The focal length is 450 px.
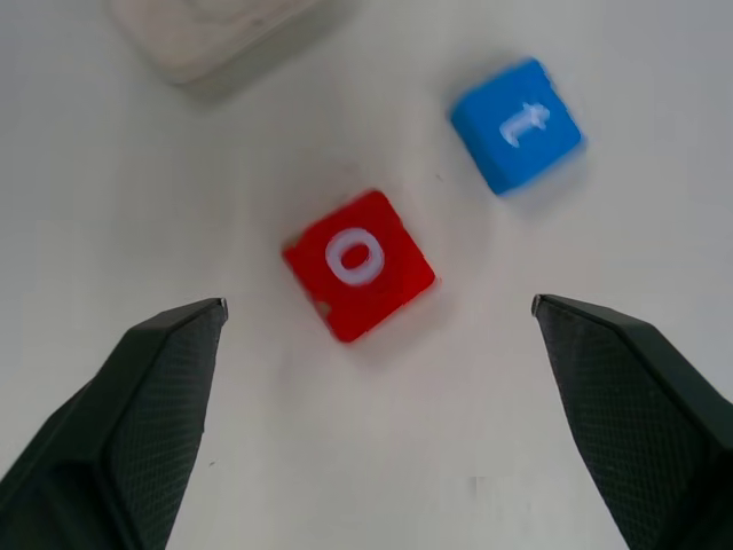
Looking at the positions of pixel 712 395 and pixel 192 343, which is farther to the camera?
pixel 192 343

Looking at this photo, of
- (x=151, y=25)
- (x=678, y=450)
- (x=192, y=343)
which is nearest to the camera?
(x=678, y=450)

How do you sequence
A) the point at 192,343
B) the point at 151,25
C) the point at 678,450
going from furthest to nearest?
1. the point at 151,25
2. the point at 192,343
3. the point at 678,450

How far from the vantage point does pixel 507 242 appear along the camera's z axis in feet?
0.463

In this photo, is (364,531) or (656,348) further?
(364,531)

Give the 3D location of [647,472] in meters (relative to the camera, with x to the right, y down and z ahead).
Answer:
(0.043, 0.029, 0.066)

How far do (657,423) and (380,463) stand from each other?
8.3 centimetres

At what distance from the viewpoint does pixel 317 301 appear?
122 millimetres

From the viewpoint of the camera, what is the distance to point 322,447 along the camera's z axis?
0.415 feet

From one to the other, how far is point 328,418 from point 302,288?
3.7cm

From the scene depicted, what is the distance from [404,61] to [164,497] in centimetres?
12.9

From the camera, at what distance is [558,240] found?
0.144 metres

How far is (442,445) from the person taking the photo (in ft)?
0.440

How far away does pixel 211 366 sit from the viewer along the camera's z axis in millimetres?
97

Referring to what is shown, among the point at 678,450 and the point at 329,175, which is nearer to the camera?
the point at 678,450

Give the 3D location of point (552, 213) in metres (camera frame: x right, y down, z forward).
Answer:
(0.062, -0.019, 0.144)

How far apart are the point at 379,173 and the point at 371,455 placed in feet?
0.271

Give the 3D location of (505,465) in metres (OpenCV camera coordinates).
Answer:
(0.044, 0.059, 0.137)

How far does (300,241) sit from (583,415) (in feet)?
0.258

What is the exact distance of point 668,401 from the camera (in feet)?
0.202

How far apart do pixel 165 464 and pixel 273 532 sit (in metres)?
0.064

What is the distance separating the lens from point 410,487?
0.434ft

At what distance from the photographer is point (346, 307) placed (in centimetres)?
12.3
